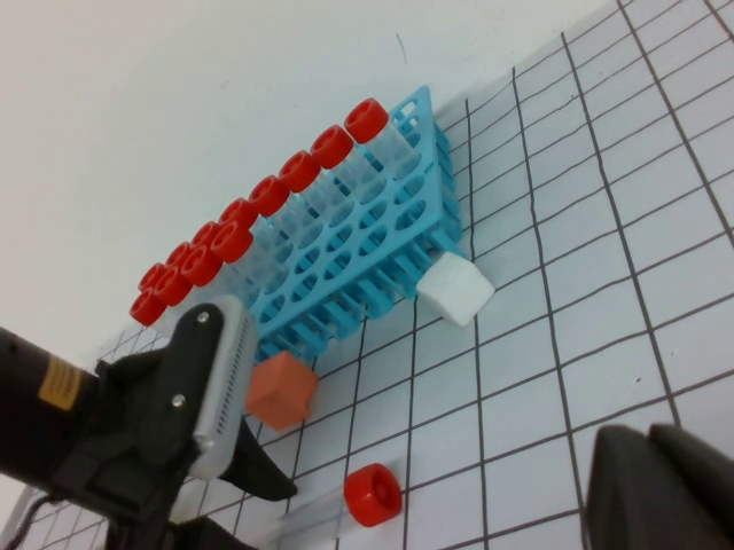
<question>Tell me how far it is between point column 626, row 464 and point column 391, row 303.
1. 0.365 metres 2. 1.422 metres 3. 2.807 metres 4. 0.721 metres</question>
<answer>1</answer>
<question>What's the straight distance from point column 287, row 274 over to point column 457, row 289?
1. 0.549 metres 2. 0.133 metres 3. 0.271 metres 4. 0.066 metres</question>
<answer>2</answer>
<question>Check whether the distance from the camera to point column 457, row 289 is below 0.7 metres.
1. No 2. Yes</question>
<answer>2</answer>
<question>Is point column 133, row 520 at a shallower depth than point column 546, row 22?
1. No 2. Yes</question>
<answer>2</answer>
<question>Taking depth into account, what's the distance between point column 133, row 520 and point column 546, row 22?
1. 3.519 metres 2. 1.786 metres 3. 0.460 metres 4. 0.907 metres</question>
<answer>3</answer>
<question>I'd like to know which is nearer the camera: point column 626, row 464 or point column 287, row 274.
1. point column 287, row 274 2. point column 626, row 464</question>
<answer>2</answer>
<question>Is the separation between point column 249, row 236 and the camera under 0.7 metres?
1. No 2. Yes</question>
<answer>2</answer>
